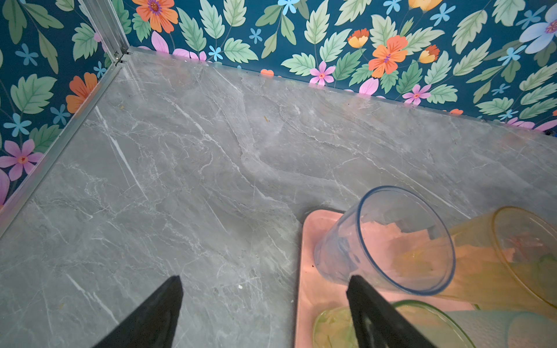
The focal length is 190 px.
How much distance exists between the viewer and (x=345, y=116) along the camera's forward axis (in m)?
0.427

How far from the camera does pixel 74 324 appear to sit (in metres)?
0.215

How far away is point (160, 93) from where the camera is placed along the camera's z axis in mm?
384

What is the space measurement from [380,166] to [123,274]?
17.38 inches

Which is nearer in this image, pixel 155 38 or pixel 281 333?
pixel 281 333

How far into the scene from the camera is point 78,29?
1.238ft

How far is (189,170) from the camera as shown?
1.043ft

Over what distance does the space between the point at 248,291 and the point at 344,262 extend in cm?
13.5

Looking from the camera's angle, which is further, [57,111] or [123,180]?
[57,111]

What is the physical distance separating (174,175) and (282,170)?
0.580ft

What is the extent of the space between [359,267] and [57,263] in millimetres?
344

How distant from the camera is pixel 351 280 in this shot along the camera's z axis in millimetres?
90

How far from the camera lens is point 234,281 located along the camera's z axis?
256mm

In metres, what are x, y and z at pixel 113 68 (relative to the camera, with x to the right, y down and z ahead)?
(-0.339, -0.222, 0.431)

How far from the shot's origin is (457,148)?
43.1 cm

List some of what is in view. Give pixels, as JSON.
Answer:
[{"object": "pale blue tumbler", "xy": [392, 241]}]

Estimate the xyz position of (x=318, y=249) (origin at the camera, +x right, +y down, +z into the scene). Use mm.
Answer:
(70, 94, 265)

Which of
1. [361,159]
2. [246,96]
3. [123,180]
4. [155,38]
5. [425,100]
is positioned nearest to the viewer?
[123,180]
